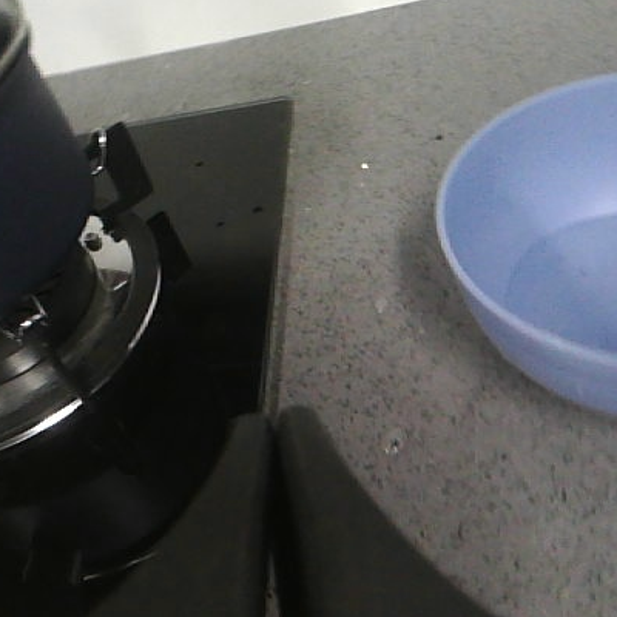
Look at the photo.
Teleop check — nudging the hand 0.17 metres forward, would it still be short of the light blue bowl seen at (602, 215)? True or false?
True.

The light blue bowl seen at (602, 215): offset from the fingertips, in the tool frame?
Right 14.8 centimetres, then down 3.0 centimetres, then forward 22.8 centimetres.

